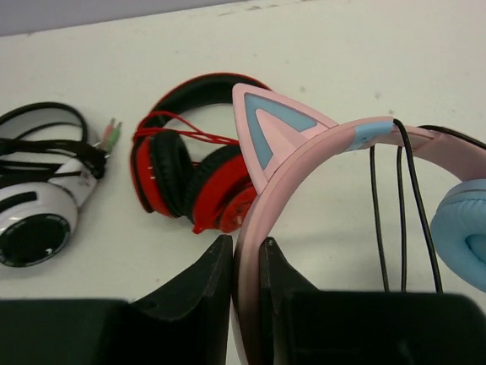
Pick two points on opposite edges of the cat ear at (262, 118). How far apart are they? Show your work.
Physical size ≈ 4.0 cm
Edges: (233, 86), (292, 152)
Size in the image = √((292 − 233)² + (152 − 86)²) = 89 px
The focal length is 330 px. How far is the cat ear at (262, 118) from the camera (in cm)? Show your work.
Distance from the camera = focal length × physical size ÷ size in the image = 330 × 4.0 ÷ 89 = 14.8 cm
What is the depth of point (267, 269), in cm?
10.0
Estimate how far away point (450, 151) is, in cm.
18.0
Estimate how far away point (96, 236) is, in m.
0.364
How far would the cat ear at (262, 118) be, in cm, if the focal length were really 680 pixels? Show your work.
Distance from the camera = focal length × physical size ÷ size in the image = 680 × 4.0 ÷ 89 = 30.6 cm
